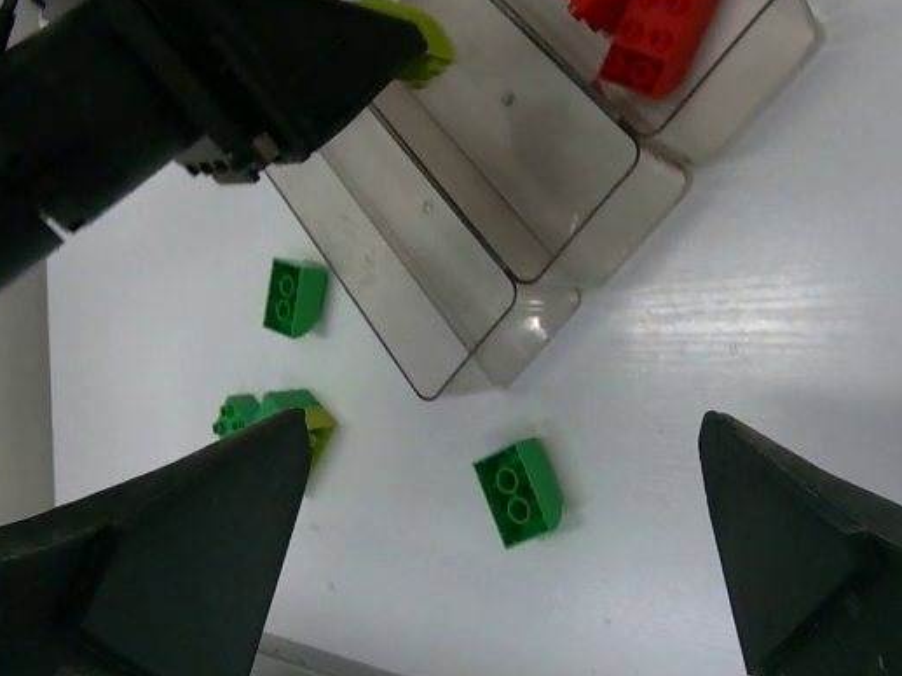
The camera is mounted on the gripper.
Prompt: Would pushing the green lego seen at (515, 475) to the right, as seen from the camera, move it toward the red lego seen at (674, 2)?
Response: yes

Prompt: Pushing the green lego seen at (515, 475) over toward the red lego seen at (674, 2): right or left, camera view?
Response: right

